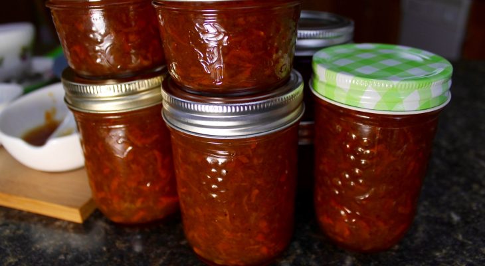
### Which sits further from the lens, the gold metal jar lid @ (x=113, y=92) or the point at (x=301, y=205)?
The point at (x=301, y=205)

### The glass mason jar @ (x=373, y=137) is less than 20 cm from camera, true? Yes or no?
No

### The glass mason jar @ (x=373, y=137) and the green and white checkered lid @ (x=382, y=76): distance? Measure in centimeters.
3 cm

### What's the camera's distance to the silver metal jar lid @ (x=233, y=110)? Measure in centimeters.
29 cm

### What's the distance from my viewpoint to the green and white checkered lid @ (x=382, y=76)? Measure in centimeters.
30 cm

